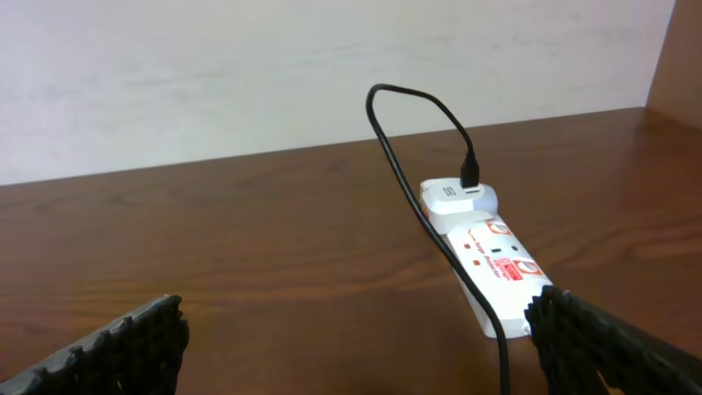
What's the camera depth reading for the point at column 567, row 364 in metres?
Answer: 0.072 m
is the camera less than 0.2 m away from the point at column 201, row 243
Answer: no
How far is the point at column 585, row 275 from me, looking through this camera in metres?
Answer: 0.308 m
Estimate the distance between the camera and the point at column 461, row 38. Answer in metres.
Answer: 0.549 m
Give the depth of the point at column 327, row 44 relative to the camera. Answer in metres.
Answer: 0.540 m
